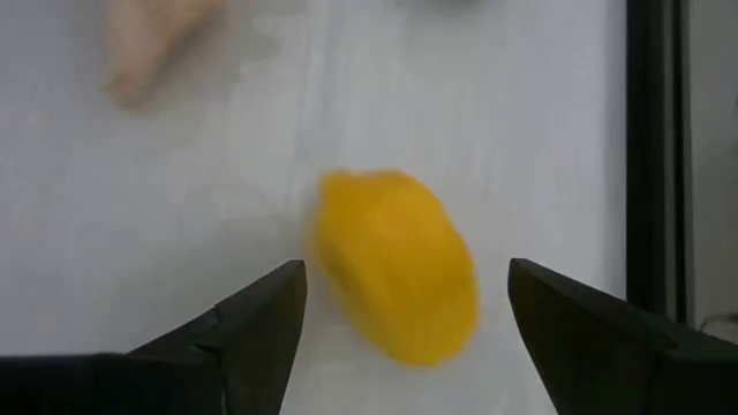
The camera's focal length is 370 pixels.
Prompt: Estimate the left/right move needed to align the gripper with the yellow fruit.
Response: 0.004 m left

